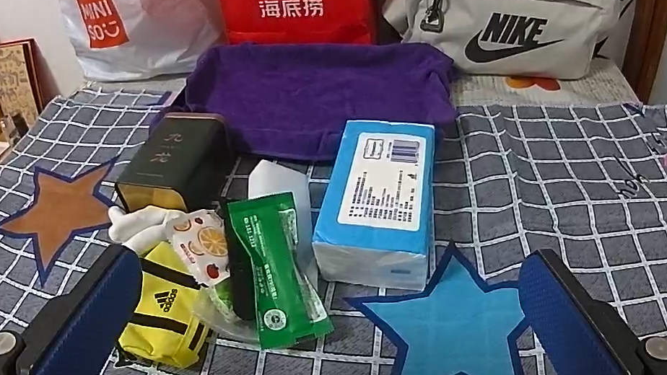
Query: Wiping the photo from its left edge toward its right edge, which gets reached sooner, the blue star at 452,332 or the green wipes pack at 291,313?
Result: the green wipes pack
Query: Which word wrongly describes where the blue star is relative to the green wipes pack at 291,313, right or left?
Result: left
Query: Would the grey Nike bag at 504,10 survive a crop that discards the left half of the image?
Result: yes
